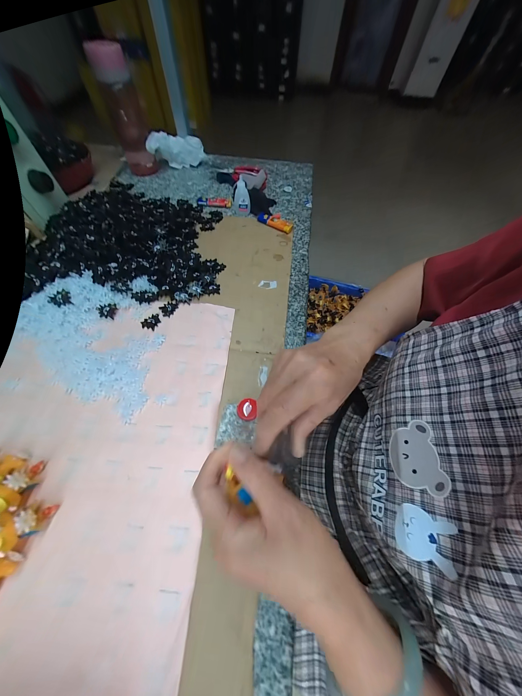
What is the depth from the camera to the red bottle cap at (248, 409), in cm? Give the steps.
Edge pixels: (246, 398), (246, 421)
True size across the line of sight: about 2.7 cm
Apparent size = 421 - 398 = 23 px
Focal length: about 220 px
Distance = focal length * true size / apparent size = 220 * 2.7 / 23 = 25.8 cm
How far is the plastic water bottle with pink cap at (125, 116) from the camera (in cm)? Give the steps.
Edge pixels: (98, 39), (150, 175)
True size across the line of sight: about 32.0 cm
Apparent size = sqrt((150 - 98)^2 + (175 - 39)^2) = 146 px
Distance = focal length * true size / apparent size = 220 * 32.0 / 146 = 48.2 cm
